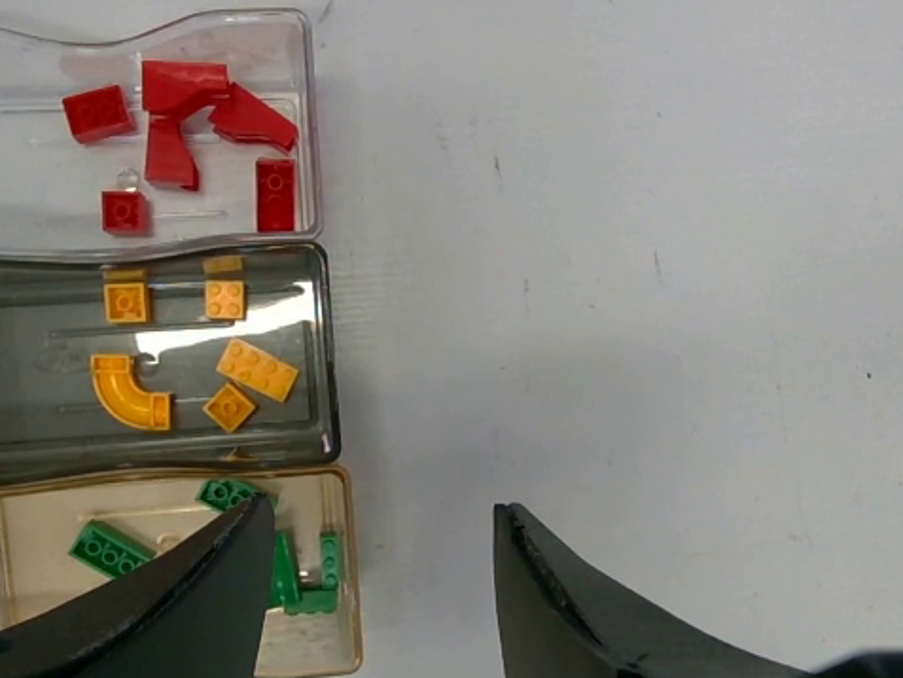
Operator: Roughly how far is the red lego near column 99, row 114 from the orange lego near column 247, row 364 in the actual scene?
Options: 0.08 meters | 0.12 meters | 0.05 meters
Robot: 0.12 meters
